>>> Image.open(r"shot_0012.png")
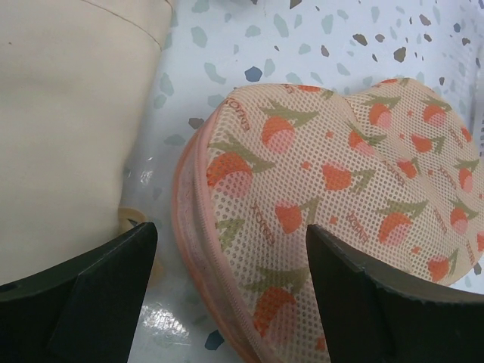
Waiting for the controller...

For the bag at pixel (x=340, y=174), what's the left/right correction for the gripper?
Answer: 67mm right.
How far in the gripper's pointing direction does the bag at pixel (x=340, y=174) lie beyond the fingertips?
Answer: Roughly 45mm.
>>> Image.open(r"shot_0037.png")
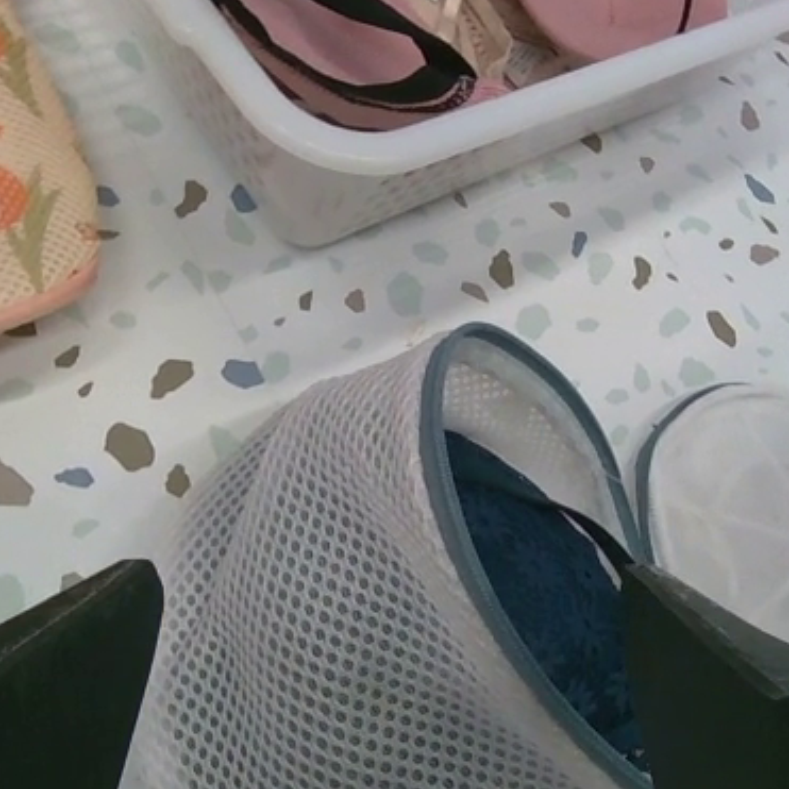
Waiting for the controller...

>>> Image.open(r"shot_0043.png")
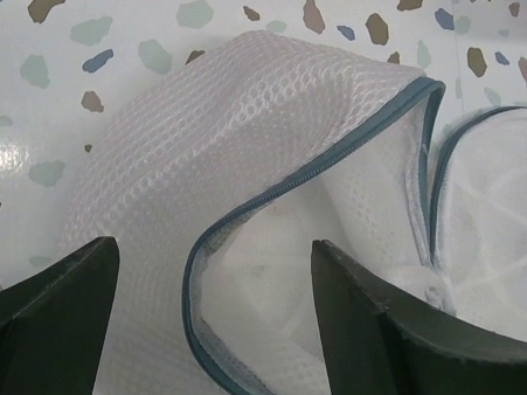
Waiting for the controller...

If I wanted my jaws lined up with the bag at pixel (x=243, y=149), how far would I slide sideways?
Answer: 10mm right.
